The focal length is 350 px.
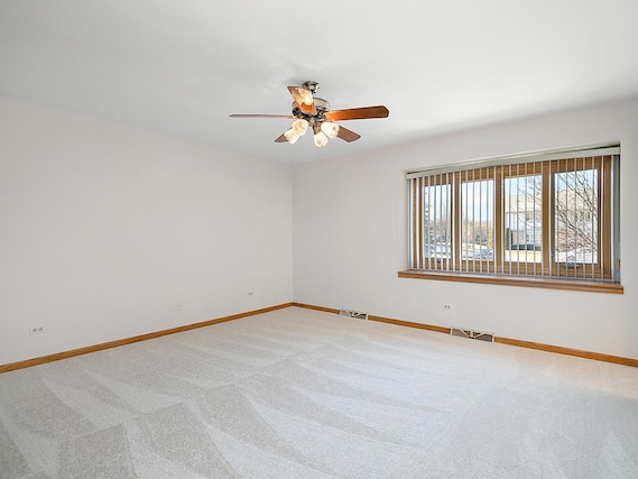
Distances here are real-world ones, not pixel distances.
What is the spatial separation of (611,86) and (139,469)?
4482 mm

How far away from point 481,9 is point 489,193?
2683 millimetres

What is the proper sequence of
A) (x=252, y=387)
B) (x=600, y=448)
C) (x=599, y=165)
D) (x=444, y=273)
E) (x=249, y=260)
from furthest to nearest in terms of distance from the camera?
(x=249, y=260)
(x=444, y=273)
(x=599, y=165)
(x=252, y=387)
(x=600, y=448)

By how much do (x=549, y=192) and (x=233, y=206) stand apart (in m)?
4.16

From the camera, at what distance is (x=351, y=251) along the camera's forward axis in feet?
18.1

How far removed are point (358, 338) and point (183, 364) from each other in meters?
2.00

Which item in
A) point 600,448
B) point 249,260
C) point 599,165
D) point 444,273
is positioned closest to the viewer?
point 600,448

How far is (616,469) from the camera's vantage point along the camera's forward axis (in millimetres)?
1844

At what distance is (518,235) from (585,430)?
236cm

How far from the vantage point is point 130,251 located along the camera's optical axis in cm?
424

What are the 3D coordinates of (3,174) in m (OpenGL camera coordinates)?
(-2.95, 0.61, -3.36)

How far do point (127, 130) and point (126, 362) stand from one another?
8.59 feet

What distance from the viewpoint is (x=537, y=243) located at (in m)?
3.97

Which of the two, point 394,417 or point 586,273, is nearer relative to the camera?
point 394,417

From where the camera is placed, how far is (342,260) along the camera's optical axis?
18.5ft

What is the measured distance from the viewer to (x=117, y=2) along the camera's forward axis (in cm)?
199

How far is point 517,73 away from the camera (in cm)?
278

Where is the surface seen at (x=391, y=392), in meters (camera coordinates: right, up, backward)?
(0.59, -1.23, -2.83)

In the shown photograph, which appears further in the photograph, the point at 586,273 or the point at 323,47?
the point at 586,273

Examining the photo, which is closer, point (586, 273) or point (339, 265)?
point (586, 273)

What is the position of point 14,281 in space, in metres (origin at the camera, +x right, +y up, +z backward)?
(-2.91, -0.40, -3.41)

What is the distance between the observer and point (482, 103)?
3.41 meters

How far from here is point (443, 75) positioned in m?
2.85
